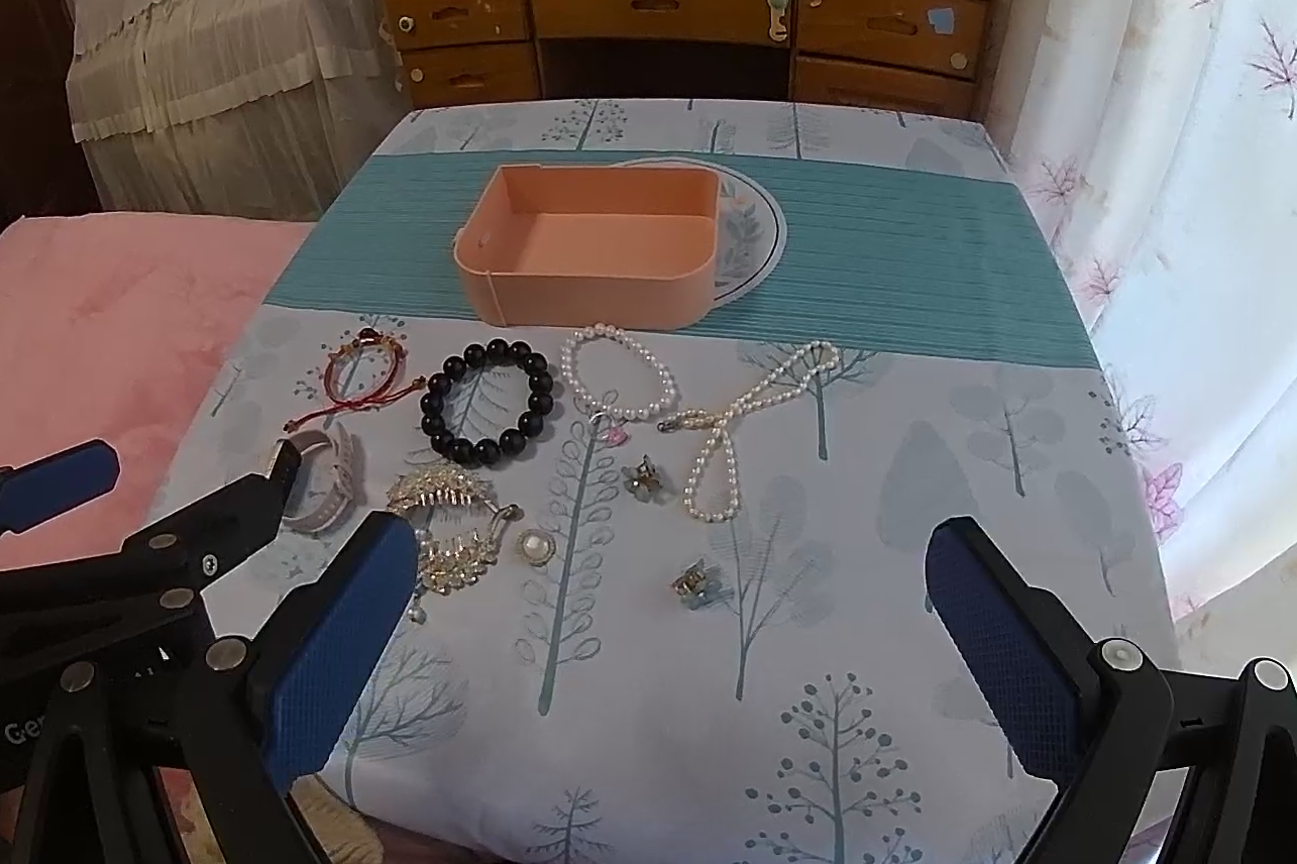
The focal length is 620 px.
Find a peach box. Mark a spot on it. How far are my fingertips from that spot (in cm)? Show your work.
Where the fingertips would meet: pixel (675, 525), depth ≈ 12.9 cm
Peach box: pixel (555, 244), depth ≈ 47.4 cm
Ahead = object depth − fingertip depth = 47.4 − 12.9 = 34.5 cm
Right of the fingertips ≈ -9.0 cm
Down from the fingertips ≈ -12.2 cm
Distance = √(ahead² + right² + down²) = √(34.5² + (-9.0)² + (-12.2)²) = 37.7 cm
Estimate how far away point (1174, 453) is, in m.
0.422
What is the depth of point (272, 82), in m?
1.114
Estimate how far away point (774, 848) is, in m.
0.203
